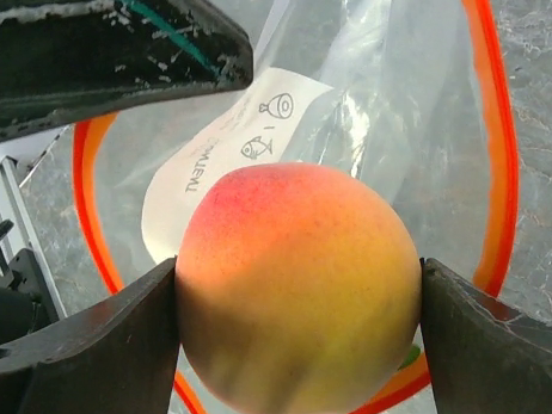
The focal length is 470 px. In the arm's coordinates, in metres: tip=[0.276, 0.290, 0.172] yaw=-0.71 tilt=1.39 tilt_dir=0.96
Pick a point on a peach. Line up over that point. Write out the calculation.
Peach: pixel (299, 280)
Going straight down, the gripper lands at: (302, 264)
Gap right in the picture ~ 0.016 m
Gap up in the picture ~ -0.017 m
Picture right, in the arm's axes = (cos(yaw), sin(yaw)) = (cos(-0.71), sin(-0.71)) = (0.758, -0.652)
Picture up, in the arm's axes = (-sin(yaw), cos(yaw)) = (0.652, 0.758)
Move = gap right * picture right + gap up * picture up = 0.016 * (0.758, -0.652) + (-0.017) * (0.652, 0.758) = (0.001, -0.023) m
Goal = tip + move = (0.276, 0.290) + (0.001, -0.023) = (0.277, 0.267) m
Distance to move = sqrt(0.001**2 + (-0.023)**2) = 0.023 m
Lined up to begin with (within 0.02 m)? 0.023 >= 0.02, so no
